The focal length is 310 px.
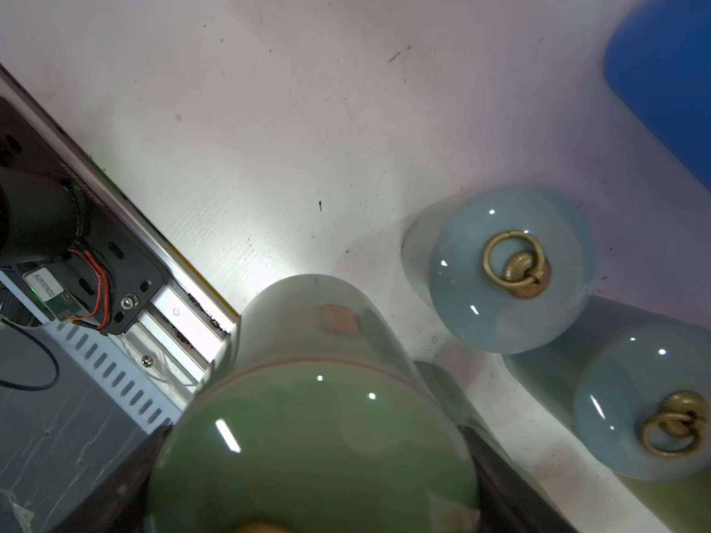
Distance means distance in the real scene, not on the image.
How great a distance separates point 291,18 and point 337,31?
0.115 ft

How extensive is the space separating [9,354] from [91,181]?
0.17 meters

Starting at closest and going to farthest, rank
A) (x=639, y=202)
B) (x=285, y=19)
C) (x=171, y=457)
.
(x=171, y=457)
(x=285, y=19)
(x=639, y=202)

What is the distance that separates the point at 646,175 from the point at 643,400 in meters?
0.16

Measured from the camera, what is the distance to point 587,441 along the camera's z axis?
17.4 cm

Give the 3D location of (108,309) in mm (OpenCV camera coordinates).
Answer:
(-204, 33, 233)

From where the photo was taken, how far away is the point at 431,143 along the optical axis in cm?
23.8

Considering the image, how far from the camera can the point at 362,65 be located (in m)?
0.23

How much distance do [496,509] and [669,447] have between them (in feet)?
0.49

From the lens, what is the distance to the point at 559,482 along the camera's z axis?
0.28 m

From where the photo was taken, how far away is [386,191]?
0.24 meters

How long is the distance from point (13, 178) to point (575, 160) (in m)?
0.39

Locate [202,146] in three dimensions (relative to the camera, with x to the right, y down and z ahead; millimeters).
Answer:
(-121, -88, 232)

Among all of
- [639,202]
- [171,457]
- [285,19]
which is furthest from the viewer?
[639,202]

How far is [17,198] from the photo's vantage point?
17.6 cm

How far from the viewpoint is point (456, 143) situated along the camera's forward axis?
238 mm

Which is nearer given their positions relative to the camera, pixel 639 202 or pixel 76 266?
pixel 76 266

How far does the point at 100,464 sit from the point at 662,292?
0.48 metres

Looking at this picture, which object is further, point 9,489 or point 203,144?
point 9,489

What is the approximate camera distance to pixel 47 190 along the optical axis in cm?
19.9

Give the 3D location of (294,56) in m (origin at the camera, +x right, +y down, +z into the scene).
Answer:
(-0.046, -0.145, 0.226)

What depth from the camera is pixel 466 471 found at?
0.07m

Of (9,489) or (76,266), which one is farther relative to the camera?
(9,489)
